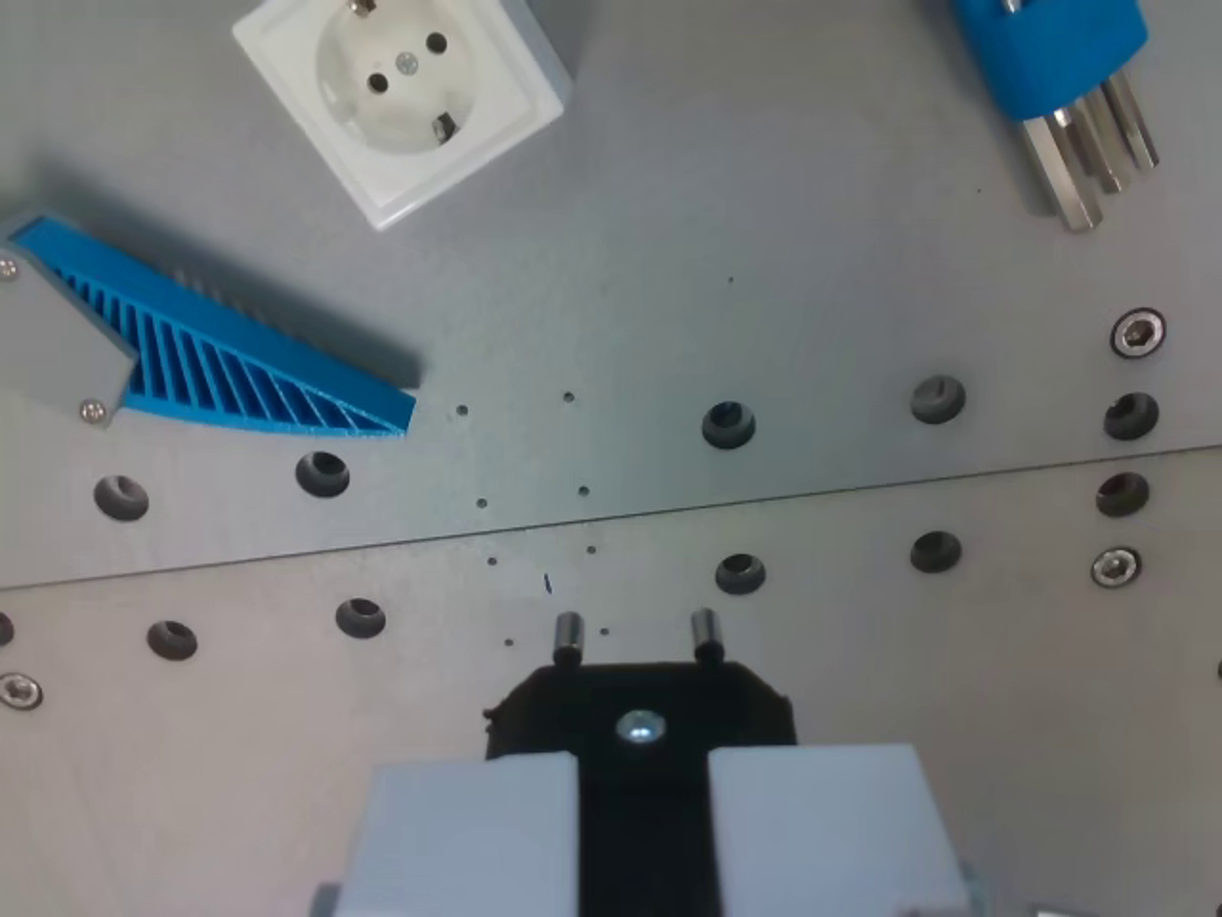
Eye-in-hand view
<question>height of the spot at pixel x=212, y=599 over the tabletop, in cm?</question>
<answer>0.0 centimeters</answer>
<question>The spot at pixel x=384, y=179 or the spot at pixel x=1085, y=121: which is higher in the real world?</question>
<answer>The spot at pixel x=384, y=179</answer>
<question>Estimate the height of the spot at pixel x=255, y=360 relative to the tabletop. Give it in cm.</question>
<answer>3.4 centimeters</answer>
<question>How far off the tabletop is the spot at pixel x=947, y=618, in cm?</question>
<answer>0.0 centimeters</answer>
